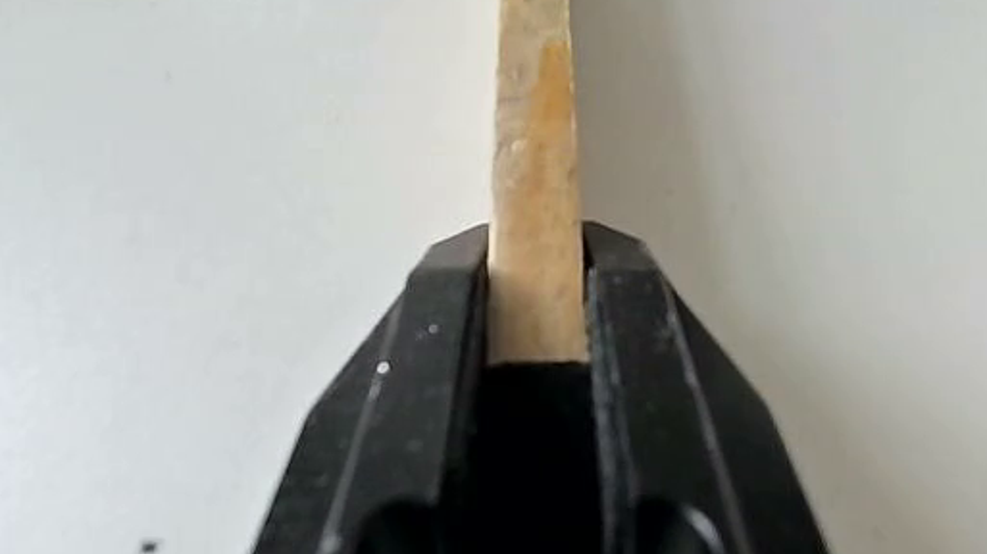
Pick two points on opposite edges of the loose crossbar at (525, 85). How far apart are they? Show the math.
True size ≈ 1.3 cm
Opposite edges: (497, 85), (574, 85)
Apparent size = 574 − 497 = 77 px
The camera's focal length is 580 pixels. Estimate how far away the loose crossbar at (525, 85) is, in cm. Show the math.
Distance = focal length × true size / apparent size = 580 × 1.3 / 77 = 9.8 cm
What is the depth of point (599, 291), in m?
0.071
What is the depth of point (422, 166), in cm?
12.2
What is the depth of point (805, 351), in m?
0.100
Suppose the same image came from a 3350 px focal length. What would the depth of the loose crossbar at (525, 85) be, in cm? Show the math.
Distance = focal length × true size / apparent size = 3350 × 1.3 / 77 = 56.6 cm
